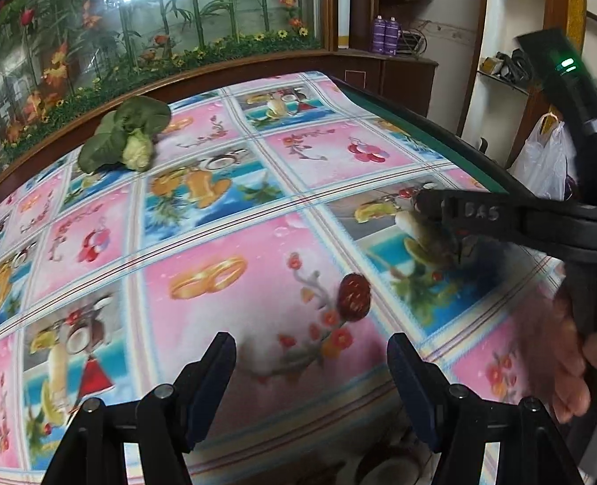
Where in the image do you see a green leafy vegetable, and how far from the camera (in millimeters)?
[121, 136], 253 millimeters

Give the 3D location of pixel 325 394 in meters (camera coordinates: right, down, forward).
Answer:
(0.012, 0.072, 0.116)

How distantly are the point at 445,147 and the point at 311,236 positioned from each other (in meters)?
0.234

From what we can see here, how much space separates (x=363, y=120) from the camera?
341 millimetres

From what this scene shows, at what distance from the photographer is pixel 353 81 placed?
1157 mm

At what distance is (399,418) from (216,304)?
11.8cm

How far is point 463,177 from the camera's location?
24.2cm

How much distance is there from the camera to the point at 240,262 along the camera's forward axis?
0.574 feet

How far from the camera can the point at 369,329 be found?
139mm

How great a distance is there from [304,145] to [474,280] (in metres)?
0.216

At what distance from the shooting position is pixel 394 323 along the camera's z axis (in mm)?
140

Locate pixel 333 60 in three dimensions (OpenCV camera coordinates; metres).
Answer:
(0.150, -0.858, 1.073)

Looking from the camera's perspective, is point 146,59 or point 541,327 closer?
point 541,327

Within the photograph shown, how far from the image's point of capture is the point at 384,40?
1.015 m

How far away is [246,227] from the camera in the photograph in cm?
19.8

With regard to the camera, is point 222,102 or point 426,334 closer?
point 426,334

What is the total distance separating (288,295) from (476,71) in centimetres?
120.2
